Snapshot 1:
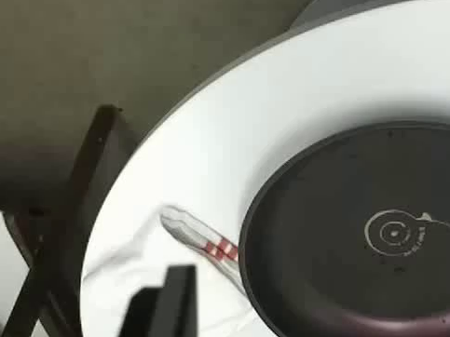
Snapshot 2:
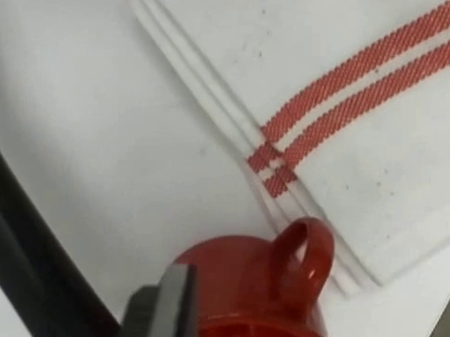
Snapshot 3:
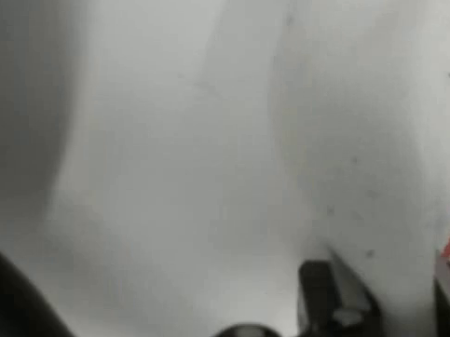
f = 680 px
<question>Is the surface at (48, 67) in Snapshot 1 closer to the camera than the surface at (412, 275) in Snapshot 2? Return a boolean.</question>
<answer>False</answer>
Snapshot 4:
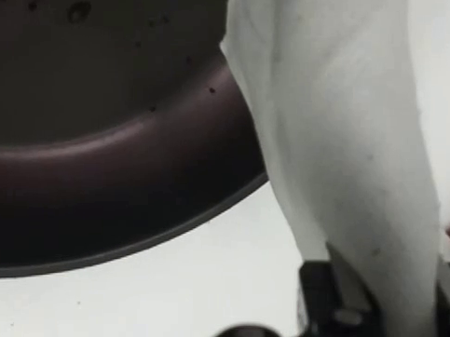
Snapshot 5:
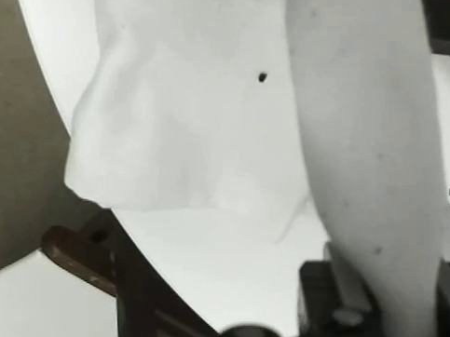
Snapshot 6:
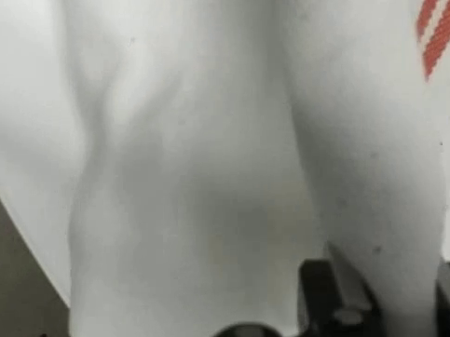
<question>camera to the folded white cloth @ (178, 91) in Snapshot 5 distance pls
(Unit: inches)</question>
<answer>14.0 inches.</answer>
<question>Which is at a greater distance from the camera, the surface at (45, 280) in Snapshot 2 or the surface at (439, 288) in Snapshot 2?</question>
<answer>The surface at (439, 288) in Snapshot 2.</answer>
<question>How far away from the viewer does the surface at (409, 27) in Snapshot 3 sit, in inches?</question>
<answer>7.1 inches.</answer>
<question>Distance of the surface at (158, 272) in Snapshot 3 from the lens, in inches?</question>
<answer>9.0 inches.</answer>
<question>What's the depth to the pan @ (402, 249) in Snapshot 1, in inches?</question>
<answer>28.0 inches.</answer>
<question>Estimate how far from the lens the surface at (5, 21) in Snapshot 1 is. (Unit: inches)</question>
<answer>58.7 inches.</answer>
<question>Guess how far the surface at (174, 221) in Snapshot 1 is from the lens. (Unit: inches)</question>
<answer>28.9 inches.</answer>
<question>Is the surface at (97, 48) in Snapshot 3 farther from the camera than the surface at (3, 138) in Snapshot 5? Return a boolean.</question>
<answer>False</answer>
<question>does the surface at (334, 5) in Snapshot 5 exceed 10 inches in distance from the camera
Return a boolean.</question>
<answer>False</answer>
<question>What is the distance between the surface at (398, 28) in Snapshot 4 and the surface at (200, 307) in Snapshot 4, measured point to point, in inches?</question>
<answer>15.3 inches.</answer>
